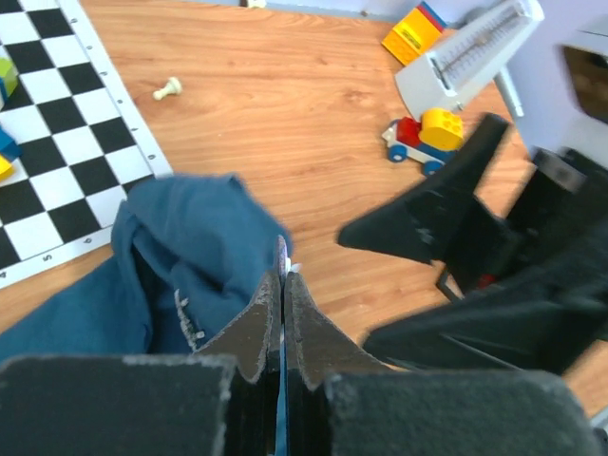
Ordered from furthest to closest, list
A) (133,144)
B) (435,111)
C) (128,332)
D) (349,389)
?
(435,111) → (133,144) → (128,332) → (349,389)

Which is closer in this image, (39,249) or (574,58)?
(574,58)

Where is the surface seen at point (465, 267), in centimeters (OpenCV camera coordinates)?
(10.0, 2.5, 26.0)

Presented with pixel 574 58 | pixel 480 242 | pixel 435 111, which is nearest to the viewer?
pixel 574 58

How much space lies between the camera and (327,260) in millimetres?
505

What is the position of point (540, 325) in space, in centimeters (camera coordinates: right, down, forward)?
(9.8, 4.0, 17.2)

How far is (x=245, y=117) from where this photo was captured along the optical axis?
1.711ft

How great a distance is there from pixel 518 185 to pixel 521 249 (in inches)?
22.32

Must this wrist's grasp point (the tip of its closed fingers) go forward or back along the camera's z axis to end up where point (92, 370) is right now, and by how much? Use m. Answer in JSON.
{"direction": "back", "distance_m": 0.117}

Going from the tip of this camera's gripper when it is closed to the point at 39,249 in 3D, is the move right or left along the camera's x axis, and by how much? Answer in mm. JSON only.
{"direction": "left", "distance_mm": 237}

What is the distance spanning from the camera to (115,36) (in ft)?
1.56

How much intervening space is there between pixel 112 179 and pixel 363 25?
0.50m

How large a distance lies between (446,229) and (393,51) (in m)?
0.52

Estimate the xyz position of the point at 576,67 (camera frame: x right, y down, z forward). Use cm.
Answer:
(12.6, -7.4, 19.5)

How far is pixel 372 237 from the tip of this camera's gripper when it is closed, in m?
0.13

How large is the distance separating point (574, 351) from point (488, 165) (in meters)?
0.12

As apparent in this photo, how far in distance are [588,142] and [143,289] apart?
1.070 feet

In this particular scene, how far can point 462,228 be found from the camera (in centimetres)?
26.7

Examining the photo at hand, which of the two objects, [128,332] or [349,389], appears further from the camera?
[128,332]

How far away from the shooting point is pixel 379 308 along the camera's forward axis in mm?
515

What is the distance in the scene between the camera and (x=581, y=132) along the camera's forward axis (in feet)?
0.69

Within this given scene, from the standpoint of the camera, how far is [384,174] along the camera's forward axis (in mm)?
597

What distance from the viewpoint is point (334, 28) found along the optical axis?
65.5cm

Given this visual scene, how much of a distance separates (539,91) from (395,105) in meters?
0.35

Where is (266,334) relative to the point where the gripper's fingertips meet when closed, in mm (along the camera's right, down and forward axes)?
(-1, 5, -59)

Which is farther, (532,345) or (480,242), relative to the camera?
(480,242)

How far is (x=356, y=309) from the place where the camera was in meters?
0.50
